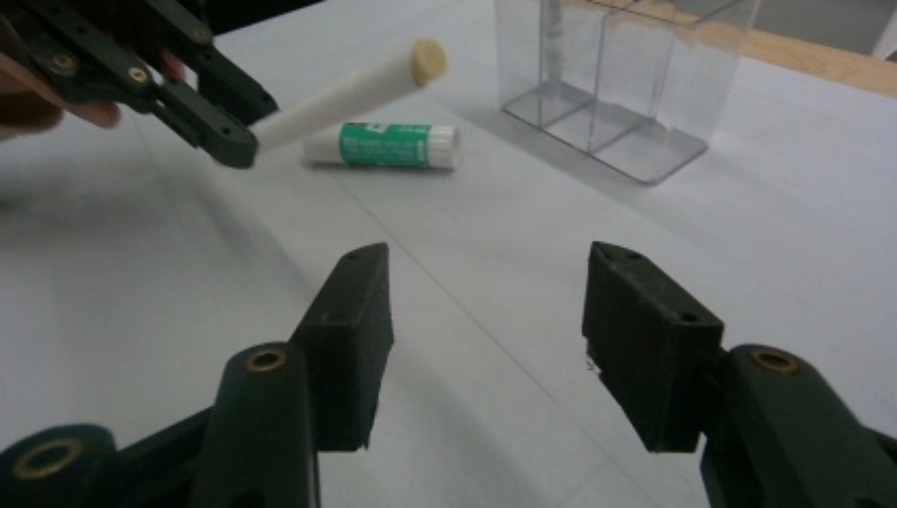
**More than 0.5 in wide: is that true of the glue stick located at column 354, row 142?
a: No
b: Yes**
b

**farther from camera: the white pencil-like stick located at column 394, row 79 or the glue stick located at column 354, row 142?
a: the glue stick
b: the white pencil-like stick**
a

